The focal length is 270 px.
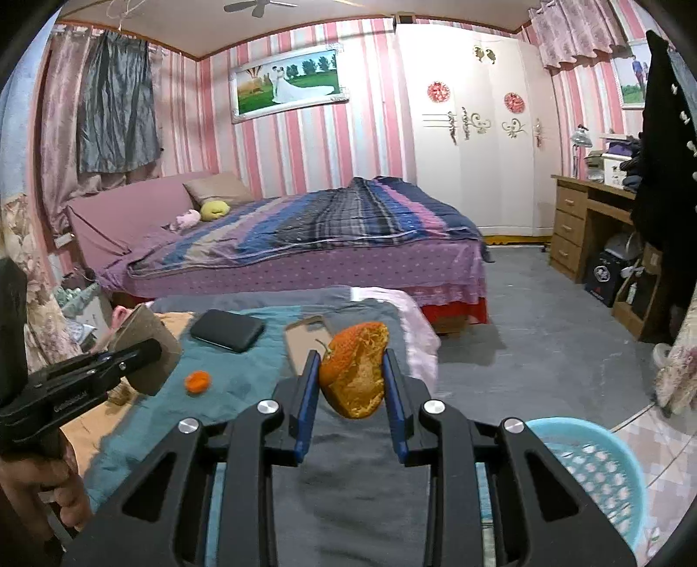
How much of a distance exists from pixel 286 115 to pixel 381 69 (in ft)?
3.791

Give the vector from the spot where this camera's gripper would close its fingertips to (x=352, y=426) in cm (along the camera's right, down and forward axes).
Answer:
(0.2, 11.9, 14.2)

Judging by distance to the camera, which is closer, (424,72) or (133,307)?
(133,307)

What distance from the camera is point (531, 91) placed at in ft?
5.195

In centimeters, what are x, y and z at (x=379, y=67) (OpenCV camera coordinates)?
(32.3, -232.3, 213.5)

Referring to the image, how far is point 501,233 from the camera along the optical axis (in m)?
2.204

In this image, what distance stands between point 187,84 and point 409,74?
248.0 cm

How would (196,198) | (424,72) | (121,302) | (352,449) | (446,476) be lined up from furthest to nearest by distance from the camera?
(196,198), (424,72), (121,302), (352,449), (446,476)

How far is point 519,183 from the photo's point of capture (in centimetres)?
199.0

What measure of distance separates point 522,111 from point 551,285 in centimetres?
164.5

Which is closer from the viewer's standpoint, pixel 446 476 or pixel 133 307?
pixel 446 476

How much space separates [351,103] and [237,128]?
1.327 metres

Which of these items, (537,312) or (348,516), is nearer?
(348,516)

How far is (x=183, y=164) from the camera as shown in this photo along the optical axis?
228.5 cm

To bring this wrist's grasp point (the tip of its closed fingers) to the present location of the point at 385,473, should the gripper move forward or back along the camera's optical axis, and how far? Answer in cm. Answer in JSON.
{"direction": "forward", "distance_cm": 8.1}

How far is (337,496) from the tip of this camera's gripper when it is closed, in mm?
169

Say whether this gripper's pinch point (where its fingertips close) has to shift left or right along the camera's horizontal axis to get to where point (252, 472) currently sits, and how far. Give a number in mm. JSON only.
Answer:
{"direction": "left", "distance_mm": 24}

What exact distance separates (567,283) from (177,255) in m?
2.430

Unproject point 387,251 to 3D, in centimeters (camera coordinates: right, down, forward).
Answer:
(13.8, -12.6, 95.6)

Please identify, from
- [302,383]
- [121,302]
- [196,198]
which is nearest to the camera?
[302,383]

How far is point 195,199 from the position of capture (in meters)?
2.288

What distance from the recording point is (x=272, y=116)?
244.5 centimetres

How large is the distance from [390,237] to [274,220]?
2.207 ft

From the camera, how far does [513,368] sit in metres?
0.915

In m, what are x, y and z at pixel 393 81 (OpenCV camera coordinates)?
(0.464, -2.159, 2.204)

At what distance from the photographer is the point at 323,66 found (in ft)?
7.090

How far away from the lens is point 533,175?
1.934 metres
